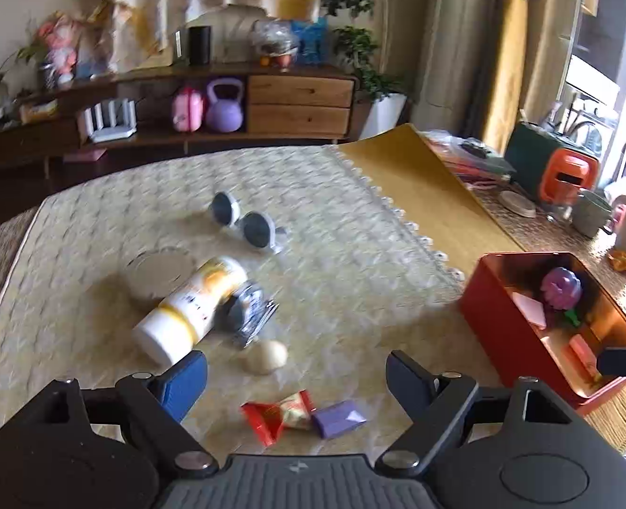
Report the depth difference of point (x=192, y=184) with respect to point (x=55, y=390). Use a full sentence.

Depth-wise, point (x=192, y=184) exceeds point (x=55, y=390) by 42.8 cm.

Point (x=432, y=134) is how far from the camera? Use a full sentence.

From the lens, point (x=432, y=134) is about 67.5 cm away.

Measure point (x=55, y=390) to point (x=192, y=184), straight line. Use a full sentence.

The 3D distance between point (x=55, y=390) and point (x=192, y=184) comes to 46.5 cm.

